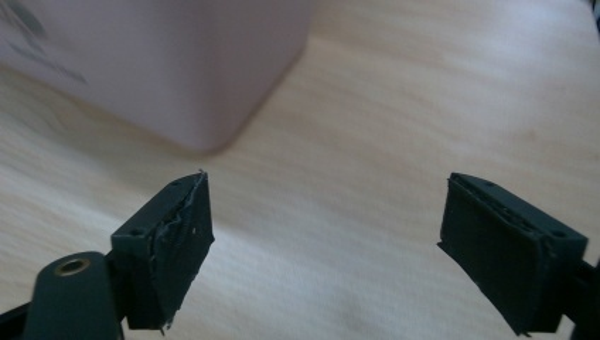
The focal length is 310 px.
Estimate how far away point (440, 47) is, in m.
0.265
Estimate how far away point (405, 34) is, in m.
0.273
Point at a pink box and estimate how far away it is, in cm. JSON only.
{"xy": [177, 63], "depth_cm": 13.3}
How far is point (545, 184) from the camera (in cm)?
19.4
